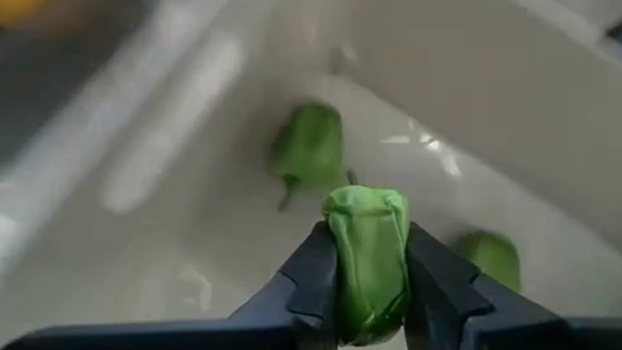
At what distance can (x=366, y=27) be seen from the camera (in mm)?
141

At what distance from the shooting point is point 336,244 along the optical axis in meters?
0.09

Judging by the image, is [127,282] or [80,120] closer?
[127,282]

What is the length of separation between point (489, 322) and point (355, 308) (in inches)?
1.20

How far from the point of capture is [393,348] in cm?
15.7

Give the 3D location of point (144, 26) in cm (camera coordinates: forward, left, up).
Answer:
(17.2, 7.0, 6.3)

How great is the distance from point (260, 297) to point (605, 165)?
129 millimetres

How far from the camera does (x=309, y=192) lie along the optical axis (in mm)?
165

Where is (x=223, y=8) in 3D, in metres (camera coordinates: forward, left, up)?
(0.094, 0.020, 0.039)

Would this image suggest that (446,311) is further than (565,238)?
No

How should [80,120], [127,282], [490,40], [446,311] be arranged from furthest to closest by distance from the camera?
[80,120]
[127,282]
[490,40]
[446,311]

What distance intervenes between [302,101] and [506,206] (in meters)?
0.10

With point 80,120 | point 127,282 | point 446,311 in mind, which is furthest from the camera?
point 80,120

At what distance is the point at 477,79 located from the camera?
0.13 metres

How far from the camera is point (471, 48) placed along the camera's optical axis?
0.12 m

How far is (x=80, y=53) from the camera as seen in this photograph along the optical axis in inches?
6.60

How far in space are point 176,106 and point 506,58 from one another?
9.7 centimetres

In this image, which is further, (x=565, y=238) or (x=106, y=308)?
(x=565, y=238)

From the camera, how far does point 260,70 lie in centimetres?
13.6

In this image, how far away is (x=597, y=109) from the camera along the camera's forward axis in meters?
0.12

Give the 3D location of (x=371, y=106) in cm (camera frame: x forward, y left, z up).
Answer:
(17.6, -2.7, 3.0)

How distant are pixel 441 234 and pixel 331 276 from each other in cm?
10.8

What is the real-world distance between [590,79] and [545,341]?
0.10m
